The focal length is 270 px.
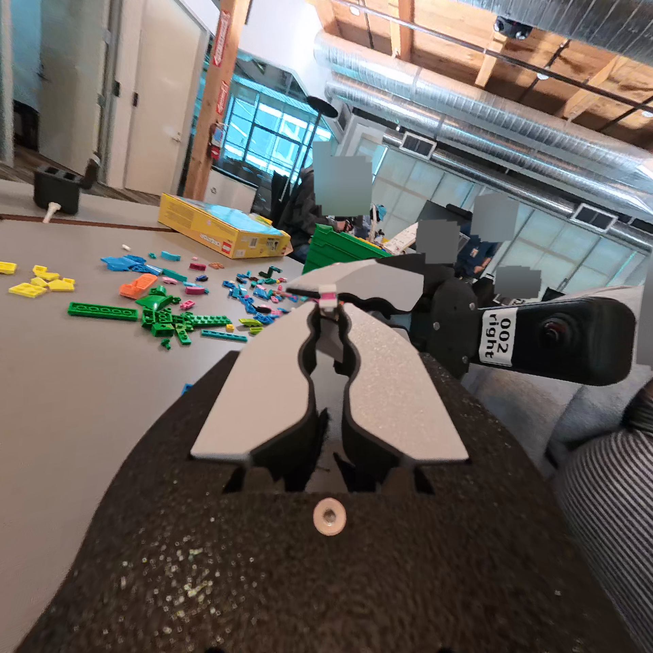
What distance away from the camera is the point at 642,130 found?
3531 millimetres

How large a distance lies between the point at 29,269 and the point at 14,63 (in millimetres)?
5208

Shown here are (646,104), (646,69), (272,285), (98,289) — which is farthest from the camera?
(646,104)

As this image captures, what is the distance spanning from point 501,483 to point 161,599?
2.54 inches

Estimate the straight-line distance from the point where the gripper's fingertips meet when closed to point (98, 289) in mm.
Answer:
270

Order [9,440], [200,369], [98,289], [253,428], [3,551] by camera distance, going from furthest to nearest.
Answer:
1. [98,289]
2. [200,369]
3. [9,440]
4. [3,551]
5. [253,428]

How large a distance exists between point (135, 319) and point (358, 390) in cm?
25.9

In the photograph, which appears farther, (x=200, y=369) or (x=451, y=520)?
(x=200, y=369)

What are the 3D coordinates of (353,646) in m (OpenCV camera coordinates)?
(0.004, 0.043, 0.037)

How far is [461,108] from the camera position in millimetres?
3894

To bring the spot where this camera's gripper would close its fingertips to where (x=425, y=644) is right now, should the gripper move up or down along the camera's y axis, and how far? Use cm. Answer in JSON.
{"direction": "down", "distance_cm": 5.3}

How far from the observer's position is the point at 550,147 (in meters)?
3.831

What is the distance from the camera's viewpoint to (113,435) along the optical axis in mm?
158

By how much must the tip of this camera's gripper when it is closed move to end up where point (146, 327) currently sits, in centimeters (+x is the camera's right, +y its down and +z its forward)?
(-16.7, 1.0, 11.0)

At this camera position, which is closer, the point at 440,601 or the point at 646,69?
the point at 440,601

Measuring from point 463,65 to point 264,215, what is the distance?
366.4 centimetres

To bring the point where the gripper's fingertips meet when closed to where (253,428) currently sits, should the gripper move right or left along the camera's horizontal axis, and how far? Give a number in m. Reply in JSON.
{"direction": "left", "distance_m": 0.019}

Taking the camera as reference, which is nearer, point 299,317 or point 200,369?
point 299,317

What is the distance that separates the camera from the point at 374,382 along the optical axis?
0.272 feet

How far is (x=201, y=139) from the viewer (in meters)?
3.139

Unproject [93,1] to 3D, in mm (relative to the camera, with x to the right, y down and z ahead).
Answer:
(-2543, -3543, 2984)

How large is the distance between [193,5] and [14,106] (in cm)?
254.4

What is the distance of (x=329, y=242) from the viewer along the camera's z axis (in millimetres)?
581

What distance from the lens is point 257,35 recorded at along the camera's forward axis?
392.7 cm

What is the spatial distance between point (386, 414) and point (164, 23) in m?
5.451

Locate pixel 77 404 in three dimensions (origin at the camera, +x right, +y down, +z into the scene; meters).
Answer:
(-0.151, 0.047, 0.166)

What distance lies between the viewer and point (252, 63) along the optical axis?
454.4 cm
